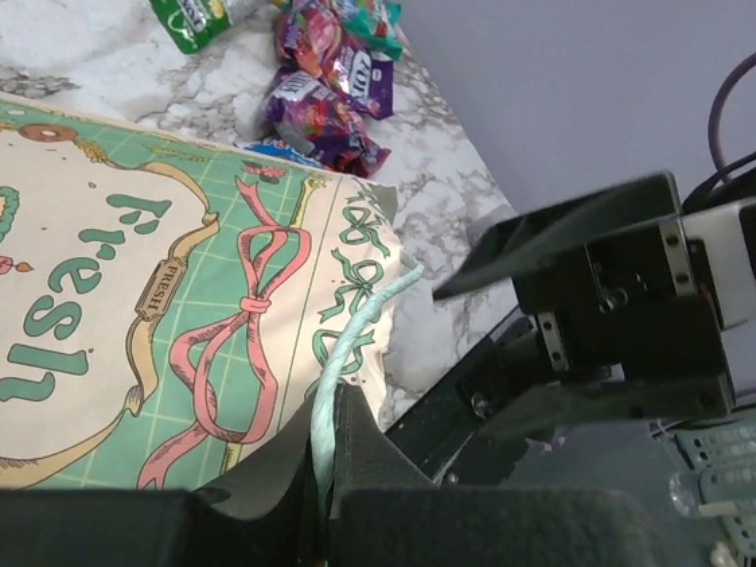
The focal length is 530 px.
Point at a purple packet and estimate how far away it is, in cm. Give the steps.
Location: (308, 115)
Edge pixels: (272, 86), (376, 170)
Span in pixels = sqrt((376 - 272)^2 + (170 - 86)^2) = 134 px
Actual span ≈ 12.9 cm
Depth = focal length * actual span / span in pixels = 530 * 12.9 / 134 = 51.0 cm
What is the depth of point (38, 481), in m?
0.133
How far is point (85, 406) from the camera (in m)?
0.144
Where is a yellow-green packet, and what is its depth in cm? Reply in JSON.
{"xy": [191, 20], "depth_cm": 49.6}
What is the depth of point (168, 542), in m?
0.031
